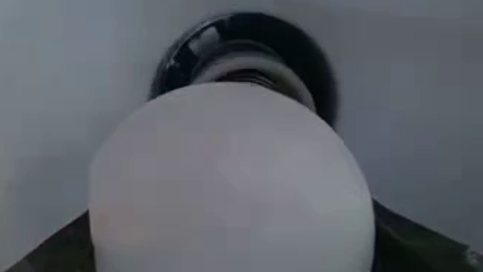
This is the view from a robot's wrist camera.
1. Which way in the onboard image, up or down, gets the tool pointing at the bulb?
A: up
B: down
A: up
